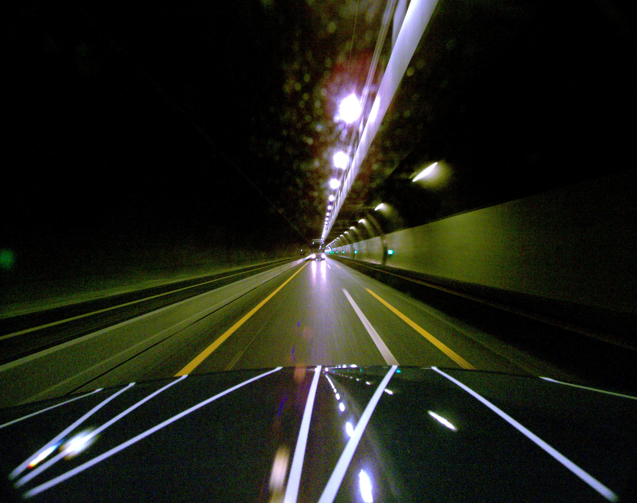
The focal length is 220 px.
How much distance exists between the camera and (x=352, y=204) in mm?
16910

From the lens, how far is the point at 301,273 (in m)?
17.2

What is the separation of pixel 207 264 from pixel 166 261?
5.14 m

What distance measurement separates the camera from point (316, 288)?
10.1 meters

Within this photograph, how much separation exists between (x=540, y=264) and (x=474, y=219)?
303cm

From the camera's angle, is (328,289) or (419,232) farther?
(419,232)

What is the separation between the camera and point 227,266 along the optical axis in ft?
79.8

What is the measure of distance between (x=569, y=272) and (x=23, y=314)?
1527 centimetres

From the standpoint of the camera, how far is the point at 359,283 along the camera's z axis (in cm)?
1129

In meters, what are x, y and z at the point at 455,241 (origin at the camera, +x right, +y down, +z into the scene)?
(6.51, -0.61, 10.74)

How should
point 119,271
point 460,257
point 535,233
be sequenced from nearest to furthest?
1. point 535,233
2. point 460,257
3. point 119,271

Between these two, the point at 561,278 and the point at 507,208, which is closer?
the point at 561,278

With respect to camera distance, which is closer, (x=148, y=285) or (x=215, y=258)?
(x=148, y=285)

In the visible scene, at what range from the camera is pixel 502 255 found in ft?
26.1

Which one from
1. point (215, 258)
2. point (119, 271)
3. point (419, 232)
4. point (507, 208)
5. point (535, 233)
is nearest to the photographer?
point (535, 233)

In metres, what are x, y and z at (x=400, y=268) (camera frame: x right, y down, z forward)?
(6.40, 1.17, 17.65)

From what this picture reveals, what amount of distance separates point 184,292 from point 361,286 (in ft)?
26.6

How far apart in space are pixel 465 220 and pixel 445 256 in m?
2.52

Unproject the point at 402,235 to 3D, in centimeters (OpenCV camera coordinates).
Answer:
(640, -141, 1723)

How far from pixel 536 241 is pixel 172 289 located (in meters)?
14.5

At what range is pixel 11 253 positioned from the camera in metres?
7.47

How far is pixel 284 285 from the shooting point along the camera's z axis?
36.8ft

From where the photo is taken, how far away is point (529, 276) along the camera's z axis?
688cm
